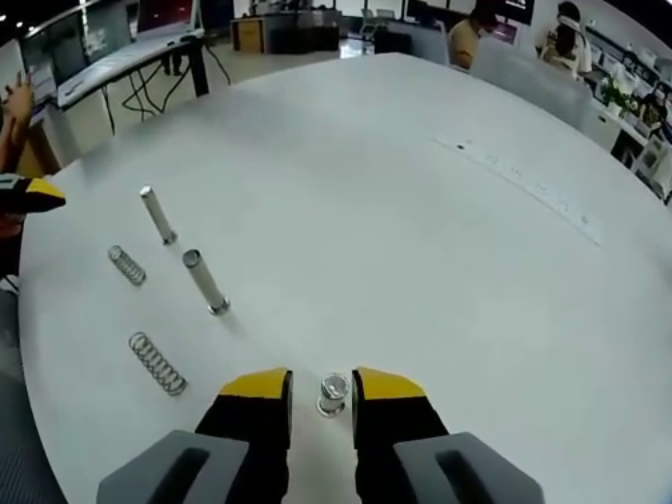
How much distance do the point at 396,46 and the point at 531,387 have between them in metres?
4.281

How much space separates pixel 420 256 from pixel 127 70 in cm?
46.7

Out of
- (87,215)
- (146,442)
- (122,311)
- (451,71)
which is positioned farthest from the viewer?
(451,71)

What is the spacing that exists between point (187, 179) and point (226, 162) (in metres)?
0.053

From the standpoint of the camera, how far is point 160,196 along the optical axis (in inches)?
10.61

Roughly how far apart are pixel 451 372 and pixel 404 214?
151mm

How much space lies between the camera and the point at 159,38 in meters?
0.339

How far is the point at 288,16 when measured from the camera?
10.846 feet

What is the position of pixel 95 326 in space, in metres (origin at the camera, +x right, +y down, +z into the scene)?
(-0.196, 0.063, 0.164)

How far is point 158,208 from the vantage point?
20.2 cm

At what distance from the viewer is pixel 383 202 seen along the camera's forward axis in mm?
272

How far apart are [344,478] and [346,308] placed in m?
0.114

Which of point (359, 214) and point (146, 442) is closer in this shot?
point (146, 442)

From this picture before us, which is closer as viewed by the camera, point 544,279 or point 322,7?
point 544,279

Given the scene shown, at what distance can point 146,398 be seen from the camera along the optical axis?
0.137 meters

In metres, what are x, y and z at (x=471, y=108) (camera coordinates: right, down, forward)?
(0.295, -0.302, 0.498)

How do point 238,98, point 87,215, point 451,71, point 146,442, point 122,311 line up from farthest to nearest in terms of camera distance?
point 451,71
point 238,98
point 87,215
point 122,311
point 146,442

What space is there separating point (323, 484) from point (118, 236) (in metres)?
0.287

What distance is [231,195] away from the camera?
0.271 metres

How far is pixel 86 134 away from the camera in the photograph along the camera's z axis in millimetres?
1910

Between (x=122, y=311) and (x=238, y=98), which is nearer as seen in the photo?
(x=122, y=311)

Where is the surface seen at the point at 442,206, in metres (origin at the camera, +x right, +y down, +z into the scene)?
(0.109, -0.046, 0.273)

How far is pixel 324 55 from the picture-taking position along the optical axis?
3666 millimetres
